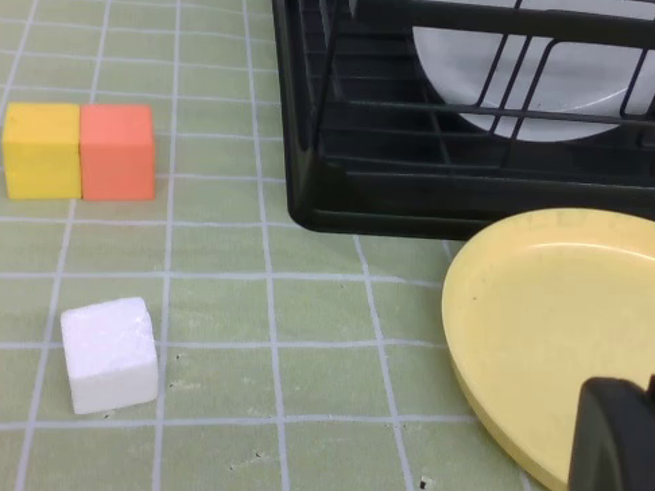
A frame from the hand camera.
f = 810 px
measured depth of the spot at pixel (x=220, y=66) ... 596 millimeters
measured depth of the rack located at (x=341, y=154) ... 493 millimeters
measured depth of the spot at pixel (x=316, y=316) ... 411 millimeters
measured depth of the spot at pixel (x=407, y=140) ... 510 millimeters
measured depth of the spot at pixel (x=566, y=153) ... 522 millimeters
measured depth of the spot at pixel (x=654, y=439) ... 92 millimeters
